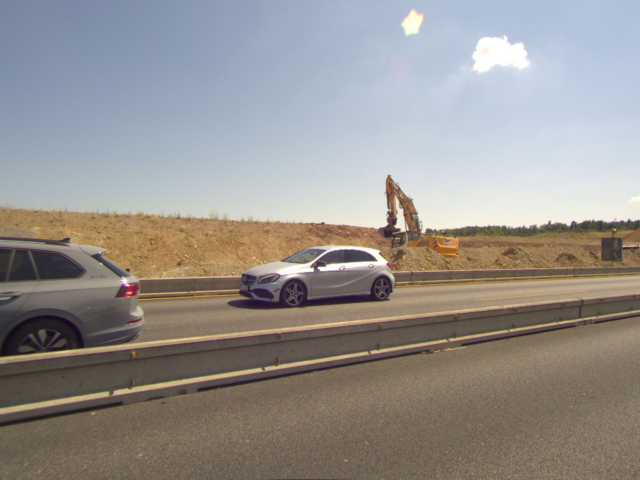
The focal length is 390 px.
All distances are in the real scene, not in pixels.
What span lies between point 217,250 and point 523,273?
87.7 feet

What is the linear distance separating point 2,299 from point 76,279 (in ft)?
2.27

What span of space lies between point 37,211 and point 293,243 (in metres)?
23.9

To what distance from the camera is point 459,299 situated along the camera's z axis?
422 inches

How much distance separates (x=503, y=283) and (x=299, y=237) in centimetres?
3129

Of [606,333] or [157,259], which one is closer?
[157,259]

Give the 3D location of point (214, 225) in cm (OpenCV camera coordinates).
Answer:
(-1110, -141, 4096)

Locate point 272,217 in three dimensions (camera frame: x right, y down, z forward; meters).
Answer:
(-5.68, -2.63, 47.08)

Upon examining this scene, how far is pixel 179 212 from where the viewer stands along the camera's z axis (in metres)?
40.6

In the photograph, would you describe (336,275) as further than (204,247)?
No

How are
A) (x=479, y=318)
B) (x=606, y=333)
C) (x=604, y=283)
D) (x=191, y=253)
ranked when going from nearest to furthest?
(x=479, y=318), (x=606, y=333), (x=604, y=283), (x=191, y=253)

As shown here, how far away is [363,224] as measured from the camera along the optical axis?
5294 centimetres

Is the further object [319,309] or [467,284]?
[467,284]

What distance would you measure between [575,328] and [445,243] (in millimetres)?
23025

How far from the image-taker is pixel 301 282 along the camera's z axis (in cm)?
946

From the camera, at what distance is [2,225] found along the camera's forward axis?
31.0 m

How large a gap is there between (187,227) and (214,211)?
4.42m

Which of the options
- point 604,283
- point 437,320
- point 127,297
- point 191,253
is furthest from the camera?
point 191,253

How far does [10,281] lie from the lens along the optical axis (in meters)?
4.22

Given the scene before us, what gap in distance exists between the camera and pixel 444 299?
419 inches

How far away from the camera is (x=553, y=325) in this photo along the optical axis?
7.44 metres

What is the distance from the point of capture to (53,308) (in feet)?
13.3

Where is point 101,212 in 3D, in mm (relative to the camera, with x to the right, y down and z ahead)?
(-20737, -2534, 36776)
